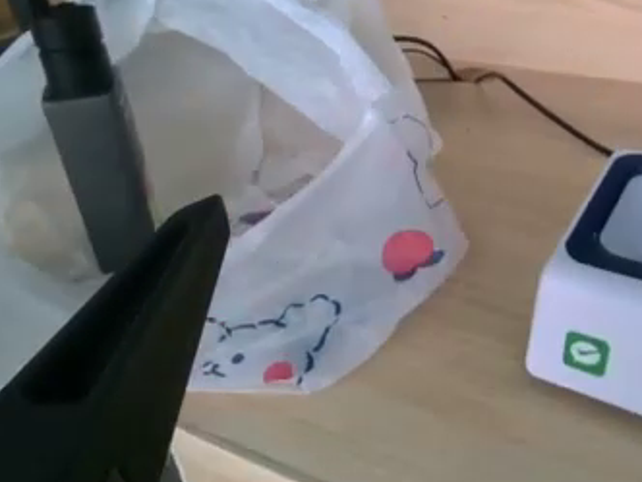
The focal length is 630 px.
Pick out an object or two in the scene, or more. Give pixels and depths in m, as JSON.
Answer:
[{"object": "bag", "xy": [321, 289], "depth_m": 0.293}, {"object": "bottle", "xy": [86, 136], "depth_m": 0.340}]

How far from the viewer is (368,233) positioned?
0.997ft

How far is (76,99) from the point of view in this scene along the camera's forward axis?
0.333 metres

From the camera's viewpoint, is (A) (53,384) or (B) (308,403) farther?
(B) (308,403)

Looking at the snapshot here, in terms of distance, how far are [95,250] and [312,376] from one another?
159mm

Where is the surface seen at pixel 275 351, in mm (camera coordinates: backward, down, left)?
(-283, 48, 18)

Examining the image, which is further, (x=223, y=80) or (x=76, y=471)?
(x=223, y=80)

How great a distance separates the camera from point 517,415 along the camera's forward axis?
10.22 inches

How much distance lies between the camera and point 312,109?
41.6 centimetres

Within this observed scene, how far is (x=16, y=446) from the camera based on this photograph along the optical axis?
76 mm

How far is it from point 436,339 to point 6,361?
0.183 metres

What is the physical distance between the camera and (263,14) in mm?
398

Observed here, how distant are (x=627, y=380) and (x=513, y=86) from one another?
387mm

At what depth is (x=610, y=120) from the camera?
0.503 metres

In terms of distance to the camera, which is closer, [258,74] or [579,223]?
[579,223]

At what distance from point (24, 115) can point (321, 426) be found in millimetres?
267

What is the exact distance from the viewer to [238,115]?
499 mm

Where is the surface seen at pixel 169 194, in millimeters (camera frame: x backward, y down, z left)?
(-434, -30, 96)
